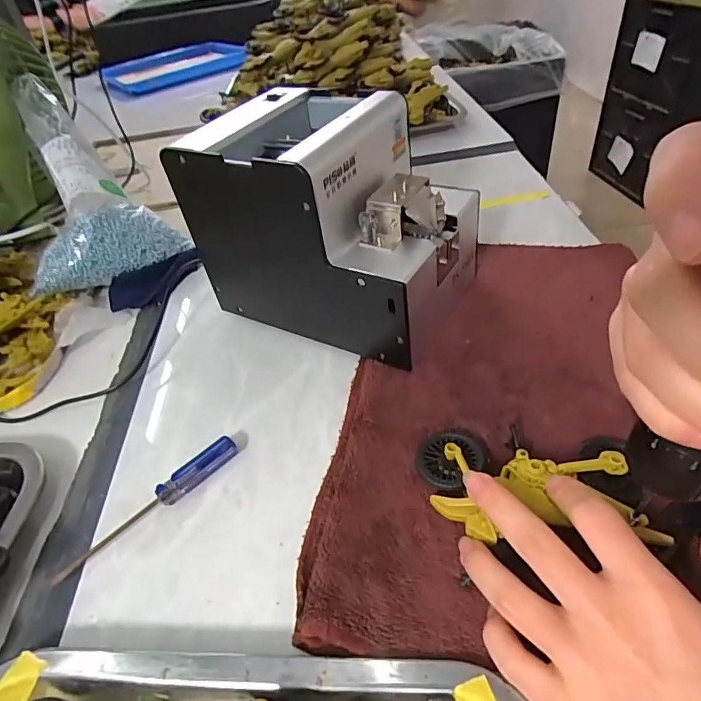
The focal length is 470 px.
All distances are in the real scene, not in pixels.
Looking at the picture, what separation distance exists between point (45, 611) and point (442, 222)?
0.327 meters

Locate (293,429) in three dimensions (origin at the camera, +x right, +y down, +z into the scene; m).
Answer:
(-0.039, 0.054, 0.323)

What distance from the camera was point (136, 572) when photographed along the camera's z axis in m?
0.260

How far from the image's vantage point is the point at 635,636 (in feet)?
0.563

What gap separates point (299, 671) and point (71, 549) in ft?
0.518

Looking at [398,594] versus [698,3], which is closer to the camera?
[398,594]

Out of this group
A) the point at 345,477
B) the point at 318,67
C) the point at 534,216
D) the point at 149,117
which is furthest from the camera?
the point at 149,117

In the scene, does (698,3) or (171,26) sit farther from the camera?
(698,3)

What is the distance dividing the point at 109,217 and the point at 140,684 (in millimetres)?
366

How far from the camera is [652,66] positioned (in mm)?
1637

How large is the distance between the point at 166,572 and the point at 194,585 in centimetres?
1.8

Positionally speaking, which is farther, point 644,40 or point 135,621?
point 644,40

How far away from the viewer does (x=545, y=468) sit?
9.82 inches

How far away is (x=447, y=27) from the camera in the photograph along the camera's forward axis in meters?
1.488

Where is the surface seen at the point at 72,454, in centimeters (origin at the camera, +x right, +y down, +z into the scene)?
(-19.1, 7.1, 32.5)

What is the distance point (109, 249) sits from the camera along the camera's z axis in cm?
42.7

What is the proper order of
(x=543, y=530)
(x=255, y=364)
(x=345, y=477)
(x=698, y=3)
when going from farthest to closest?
(x=698, y=3) > (x=255, y=364) > (x=345, y=477) > (x=543, y=530)

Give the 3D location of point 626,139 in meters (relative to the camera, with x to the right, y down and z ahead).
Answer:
(1.066, -0.814, 1.830)

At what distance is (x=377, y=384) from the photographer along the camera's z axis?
319mm

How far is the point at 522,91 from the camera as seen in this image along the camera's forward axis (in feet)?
3.965

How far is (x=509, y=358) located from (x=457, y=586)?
0.523 feet

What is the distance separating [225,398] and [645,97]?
2.048m

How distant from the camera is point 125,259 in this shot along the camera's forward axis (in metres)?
0.437
